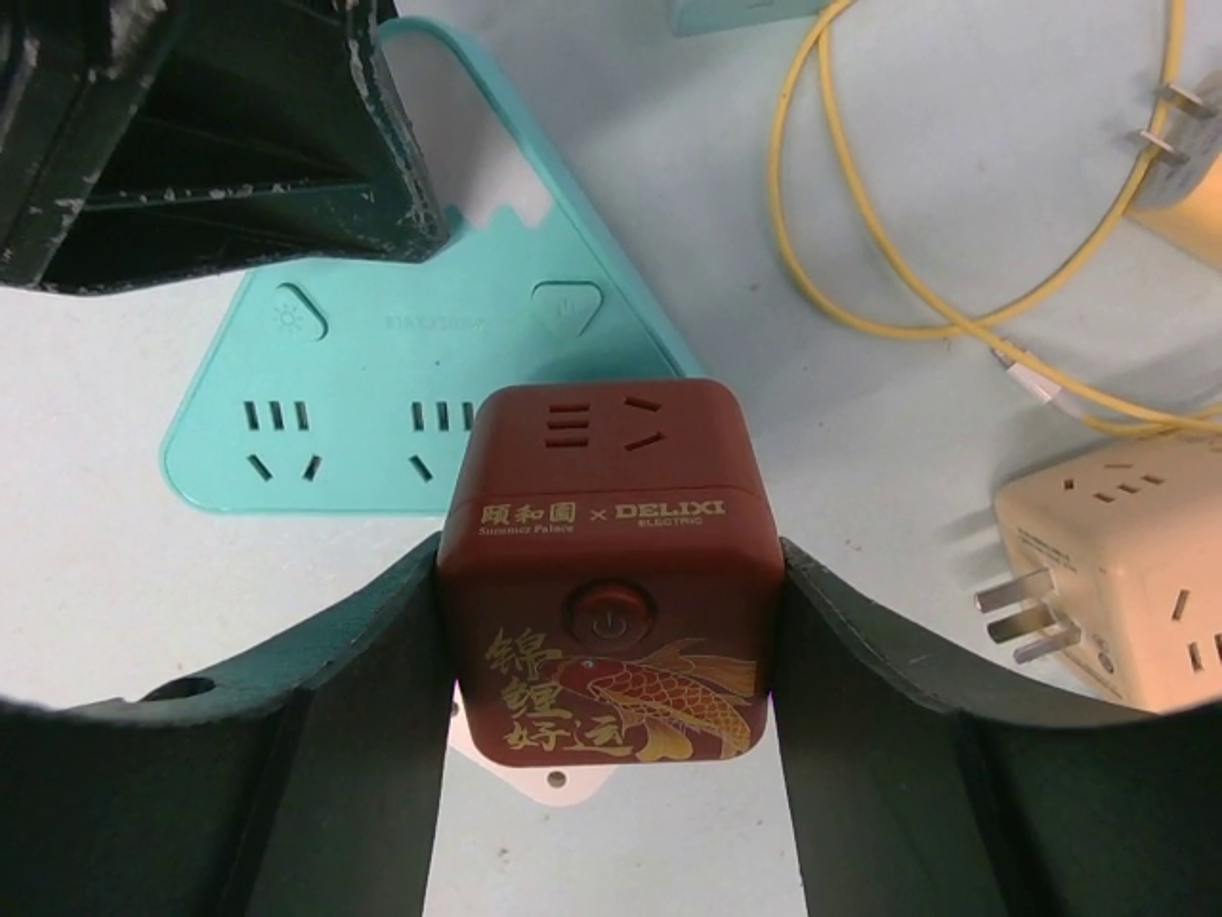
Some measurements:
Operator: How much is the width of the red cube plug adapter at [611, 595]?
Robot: 53 millimeters.
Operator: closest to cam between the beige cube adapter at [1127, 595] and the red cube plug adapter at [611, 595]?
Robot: The red cube plug adapter.
